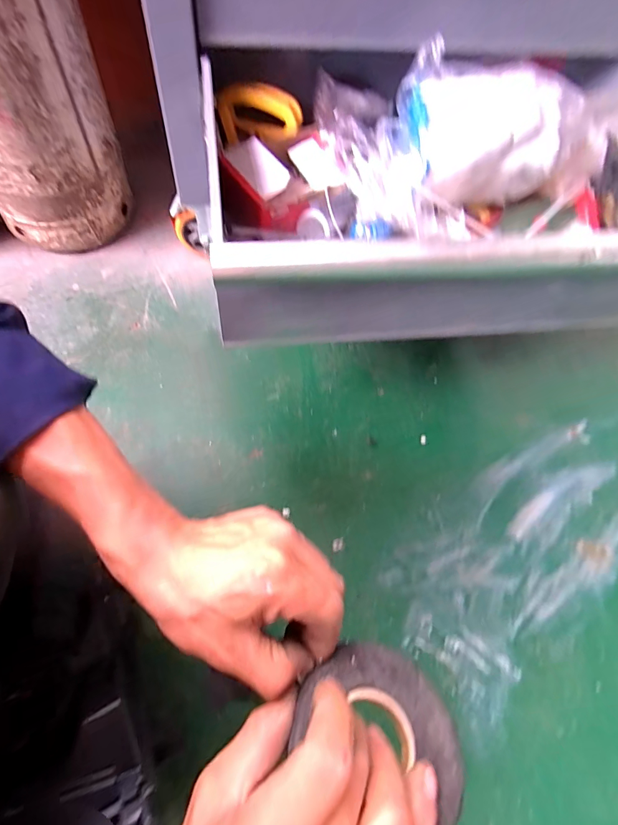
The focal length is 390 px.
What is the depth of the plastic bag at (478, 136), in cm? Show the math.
Edges: (397, 104), (579, 104)
Real size ≈ 23.5 cm
Size in pixels = 579 - 397 = 182 px
Distance from the camera = focal length · real size / size in pixels = 390 · 23.5 / 182 = 50.4 cm
